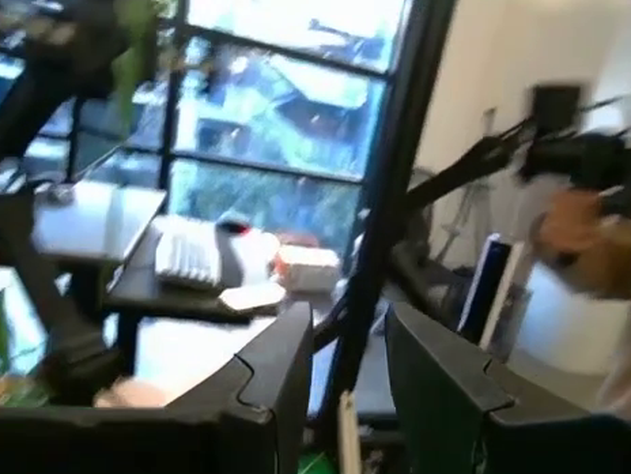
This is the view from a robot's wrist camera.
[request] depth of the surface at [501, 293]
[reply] 2240 millimeters
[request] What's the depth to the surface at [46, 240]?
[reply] 857 millimeters
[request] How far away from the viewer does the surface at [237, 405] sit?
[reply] 58 millimeters
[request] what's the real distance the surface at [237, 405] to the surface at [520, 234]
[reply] 3377 millimeters
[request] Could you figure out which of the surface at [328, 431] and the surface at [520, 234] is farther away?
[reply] the surface at [520, 234]
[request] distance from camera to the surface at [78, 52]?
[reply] 355 millimeters
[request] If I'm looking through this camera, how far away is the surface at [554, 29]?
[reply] 2965 millimeters
